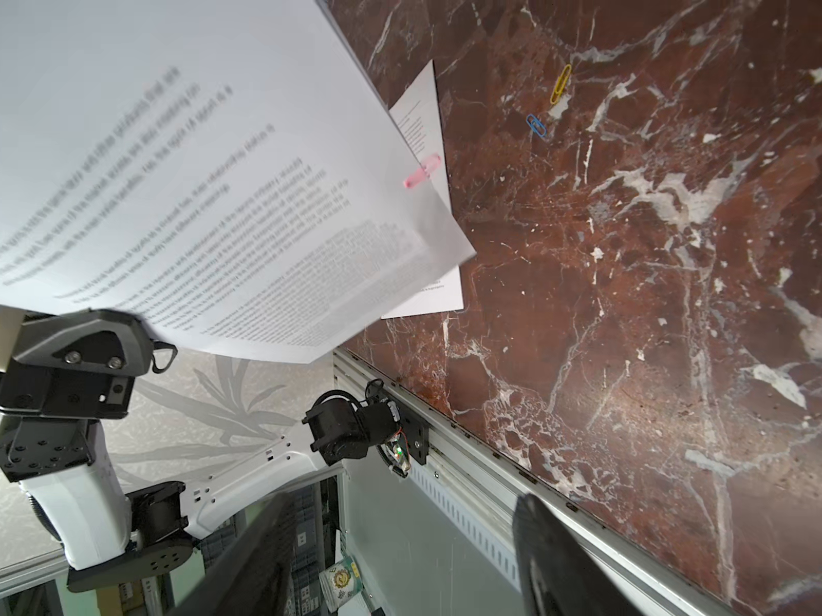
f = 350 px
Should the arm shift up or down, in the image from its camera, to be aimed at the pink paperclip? up
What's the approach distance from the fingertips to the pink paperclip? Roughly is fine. 4 inches
